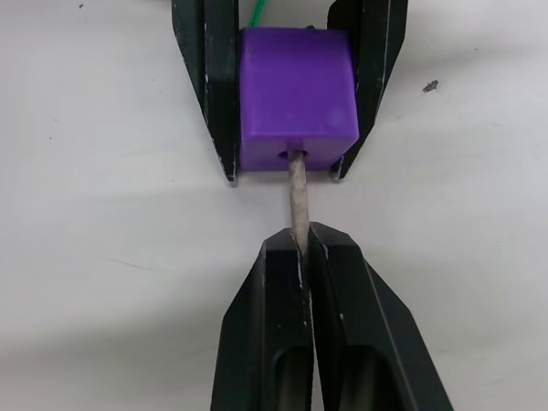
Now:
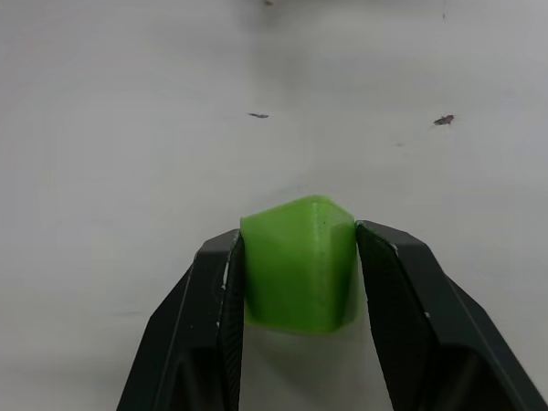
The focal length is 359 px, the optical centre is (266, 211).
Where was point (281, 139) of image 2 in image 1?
hidden
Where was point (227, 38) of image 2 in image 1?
hidden
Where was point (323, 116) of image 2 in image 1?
hidden
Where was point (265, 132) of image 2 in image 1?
hidden
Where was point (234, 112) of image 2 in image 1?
hidden
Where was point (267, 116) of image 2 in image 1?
hidden
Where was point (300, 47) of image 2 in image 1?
hidden
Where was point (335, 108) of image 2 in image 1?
hidden
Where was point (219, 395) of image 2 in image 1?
on the gripper
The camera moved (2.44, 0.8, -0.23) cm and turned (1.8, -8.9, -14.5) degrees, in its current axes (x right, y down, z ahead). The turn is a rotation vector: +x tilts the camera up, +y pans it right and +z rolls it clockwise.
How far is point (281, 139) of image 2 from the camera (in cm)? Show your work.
Same point in image 1: hidden, so can't triangulate
Depth by eye ≈ 11.6 cm
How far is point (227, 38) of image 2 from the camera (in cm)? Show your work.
Same point in image 1: hidden, so can't triangulate
Depth by eye ≈ 13.1 cm
